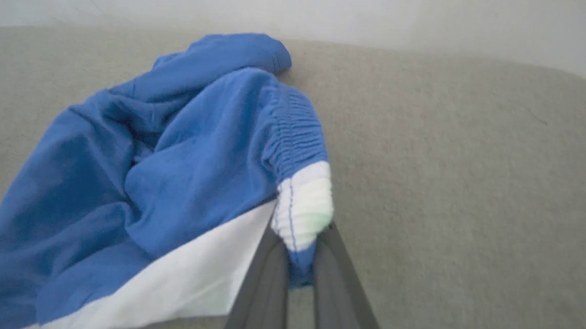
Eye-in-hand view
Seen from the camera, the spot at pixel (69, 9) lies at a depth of 51.9 cm.
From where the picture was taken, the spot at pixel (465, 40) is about 33.6 cm away.
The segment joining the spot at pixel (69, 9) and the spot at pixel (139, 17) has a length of 18.0 cm.
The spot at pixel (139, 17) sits 48.2 cm from the camera.
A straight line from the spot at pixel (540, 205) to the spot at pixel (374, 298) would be 13.9 cm long.
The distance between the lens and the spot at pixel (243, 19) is 42.1 cm.
